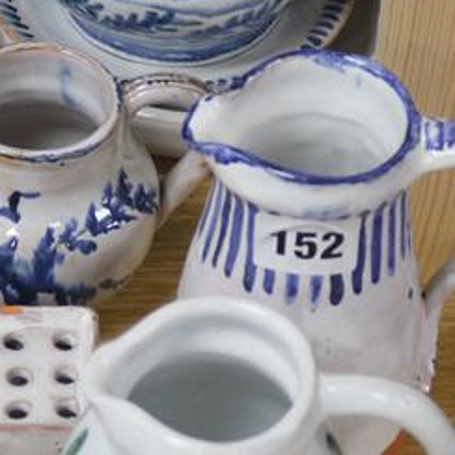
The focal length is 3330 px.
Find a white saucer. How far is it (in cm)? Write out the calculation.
Location: (288, 32)
Endpoints: (0, 32), (377, 2)
Span in the image = √((377 − 0)² + (32 − 2)²) = 378 px
Real span ≈ 16.3 cm
Depth = focal length × real span / span in the image = 3330 × 16.3 / 378 = 143.6 cm
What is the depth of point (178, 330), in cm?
117.8
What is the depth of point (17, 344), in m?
1.30
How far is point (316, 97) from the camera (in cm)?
124.6
